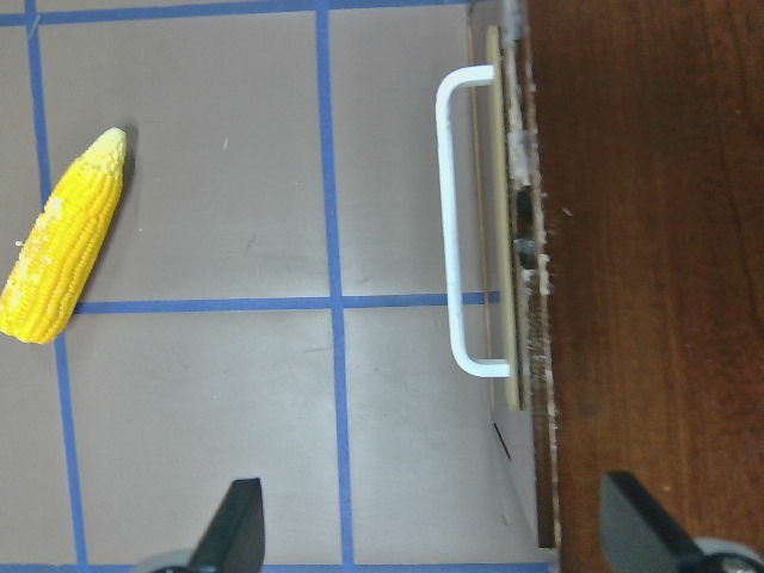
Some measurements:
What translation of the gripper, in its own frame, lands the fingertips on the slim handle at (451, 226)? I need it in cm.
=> 2.3 centimetres to the right, then 7.5 centimetres up, then 15.3 centimetres forward.
